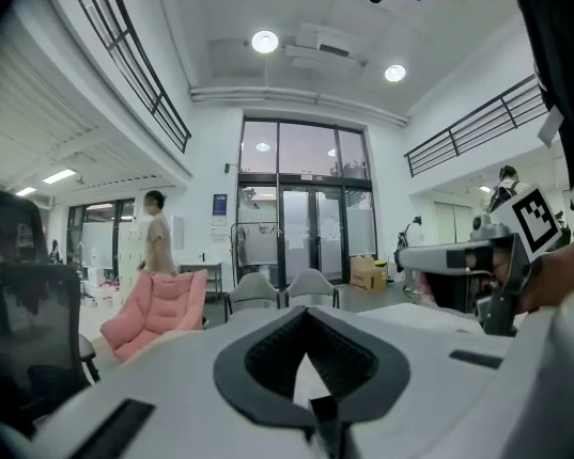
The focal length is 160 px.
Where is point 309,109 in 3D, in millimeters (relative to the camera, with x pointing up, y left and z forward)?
(3188, -525, 3682)

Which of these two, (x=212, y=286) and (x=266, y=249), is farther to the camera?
(x=266, y=249)

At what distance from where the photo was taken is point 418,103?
3.184 meters

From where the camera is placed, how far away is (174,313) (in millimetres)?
1051

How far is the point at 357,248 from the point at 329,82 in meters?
4.623

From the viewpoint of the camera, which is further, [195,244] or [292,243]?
[292,243]

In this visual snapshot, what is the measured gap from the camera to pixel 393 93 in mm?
3266

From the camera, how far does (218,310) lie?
248.7cm

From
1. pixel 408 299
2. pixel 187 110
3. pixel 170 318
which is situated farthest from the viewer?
pixel 187 110

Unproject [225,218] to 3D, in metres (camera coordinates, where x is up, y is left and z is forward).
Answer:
(0.225, 1.243, 3.178)

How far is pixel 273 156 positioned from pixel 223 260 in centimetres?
263.9

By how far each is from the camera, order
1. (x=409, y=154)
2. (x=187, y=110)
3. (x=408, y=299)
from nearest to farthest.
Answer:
(x=408, y=299)
(x=187, y=110)
(x=409, y=154)

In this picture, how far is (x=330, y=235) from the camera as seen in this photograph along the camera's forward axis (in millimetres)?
3859

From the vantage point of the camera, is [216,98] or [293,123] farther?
[293,123]

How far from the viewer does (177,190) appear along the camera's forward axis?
3.059 m

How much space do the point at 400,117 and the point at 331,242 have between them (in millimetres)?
4528

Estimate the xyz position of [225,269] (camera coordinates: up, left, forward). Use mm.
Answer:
(-789, 1237, 3102)

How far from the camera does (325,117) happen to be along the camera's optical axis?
12.623ft

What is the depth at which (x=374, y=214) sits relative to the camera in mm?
3997

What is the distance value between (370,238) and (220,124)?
4721 mm

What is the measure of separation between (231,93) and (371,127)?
3900mm

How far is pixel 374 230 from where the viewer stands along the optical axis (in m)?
4.038

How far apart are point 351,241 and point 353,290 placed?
1.250 meters
